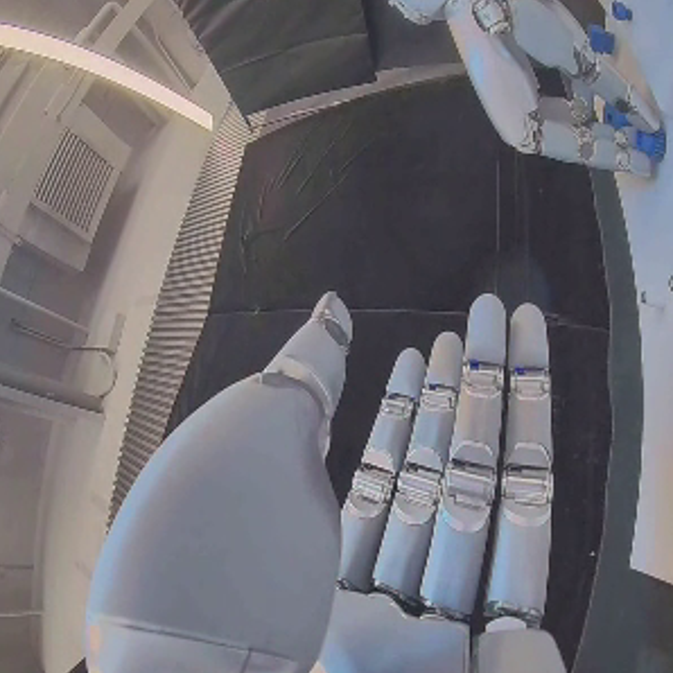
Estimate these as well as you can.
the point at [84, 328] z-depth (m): 1.85
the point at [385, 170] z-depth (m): 1.04
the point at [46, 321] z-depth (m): 1.63
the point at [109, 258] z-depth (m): 2.00
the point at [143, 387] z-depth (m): 1.36
